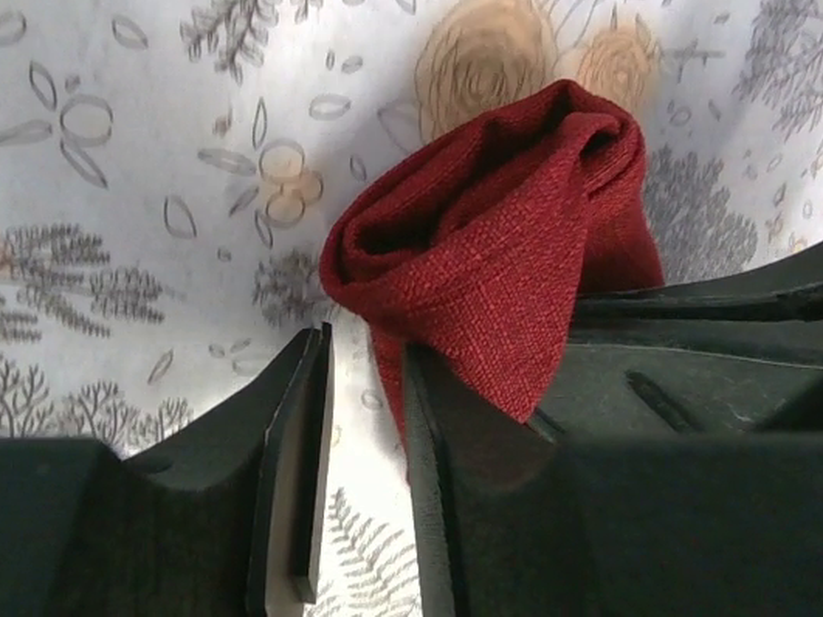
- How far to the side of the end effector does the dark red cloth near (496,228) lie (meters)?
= right by 0.025
